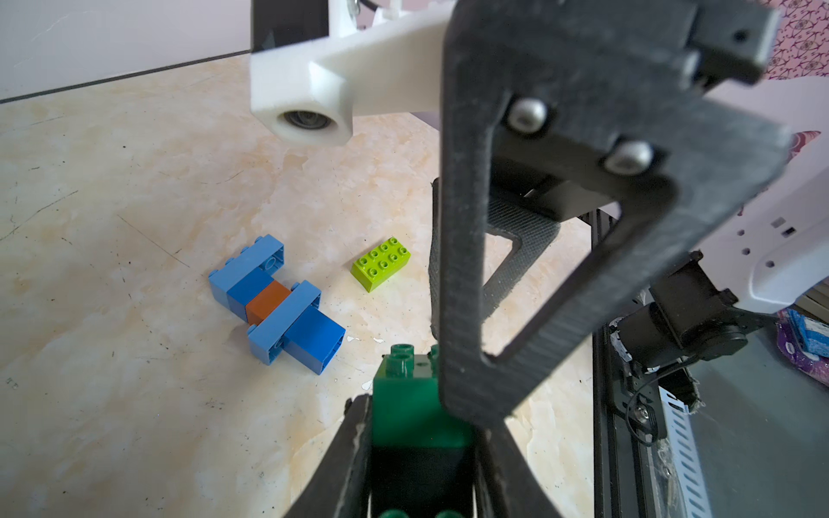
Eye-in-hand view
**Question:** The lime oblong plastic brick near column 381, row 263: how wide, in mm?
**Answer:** Approximately 36 mm.

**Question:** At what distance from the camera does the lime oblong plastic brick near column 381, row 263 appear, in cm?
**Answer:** Close to 31.9 cm.

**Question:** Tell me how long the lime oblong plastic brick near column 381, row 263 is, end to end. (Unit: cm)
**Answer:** About 6.6 cm.

